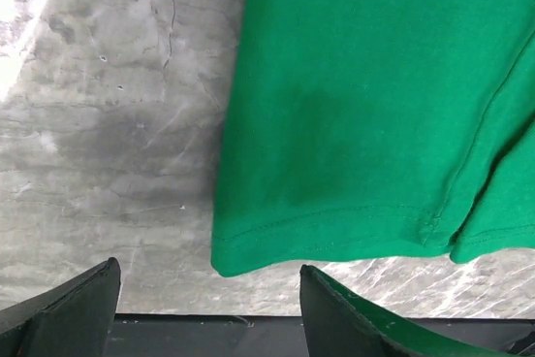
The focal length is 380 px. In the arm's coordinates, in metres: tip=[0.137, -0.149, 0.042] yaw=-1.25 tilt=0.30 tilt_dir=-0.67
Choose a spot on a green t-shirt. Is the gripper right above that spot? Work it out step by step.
Green t-shirt: pixel (378, 138)
Where the gripper would land: (191, 212)
Gap right in the picture ≈ 0.082 m
Gap up in the picture ≈ 0.034 m
Picture right, in the arm's axes = (cos(yaw), sin(yaw)) = (cos(-1.25), sin(-1.25)) = (0.315, -0.949)
Picture up, in the arm's axes = (-sin(yaw), cos(yaw)) = (0.949, 0.315)
Move = gap right * picture right + gap up * picture up = 0.082 * (0.315, -0.949) + 0.034 * (0.949, 0.315) = (0.058, -0.067) m
Target = tip + move = (0.137, -0.149) + (0.058, -0.067) = (0.195, -0.216) m
Distance to move = sqrt(0.058^2 + (-0.067)^2) = 0.089 m
Lined up (within 0.02 m)? 0.089 >= 0.02, so no
